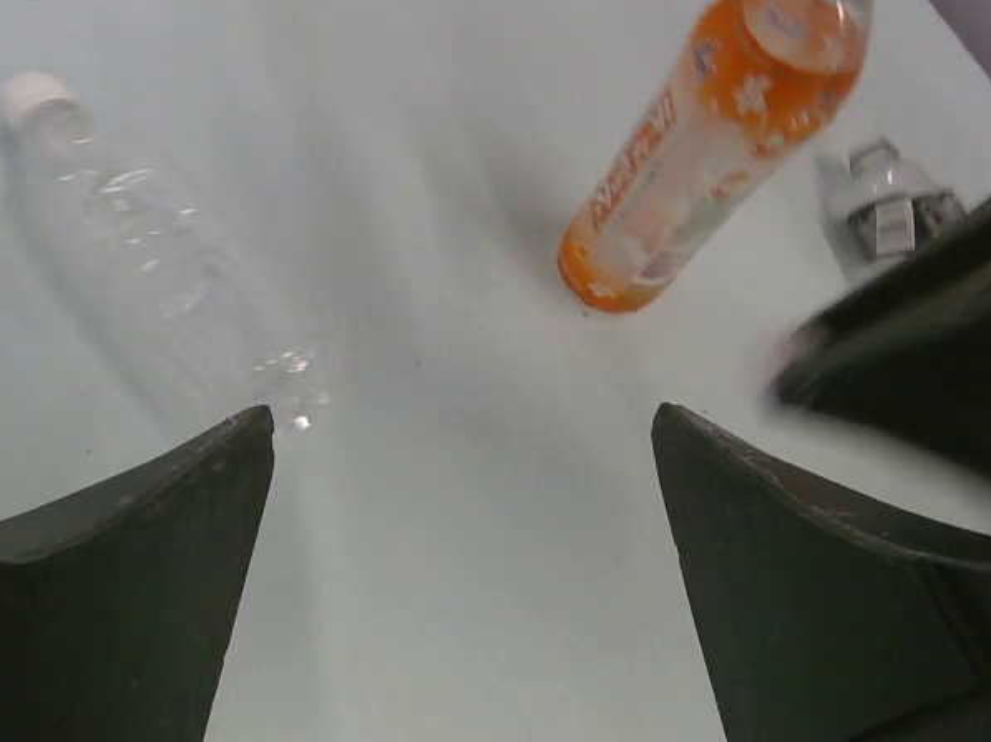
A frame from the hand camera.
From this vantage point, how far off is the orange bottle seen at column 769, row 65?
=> 9 inches
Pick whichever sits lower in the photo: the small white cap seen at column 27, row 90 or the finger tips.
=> the finger tips
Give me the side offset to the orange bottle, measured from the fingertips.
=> right 4 inches
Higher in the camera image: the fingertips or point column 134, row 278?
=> point column 134, row 278
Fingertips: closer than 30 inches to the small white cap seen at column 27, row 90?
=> yes
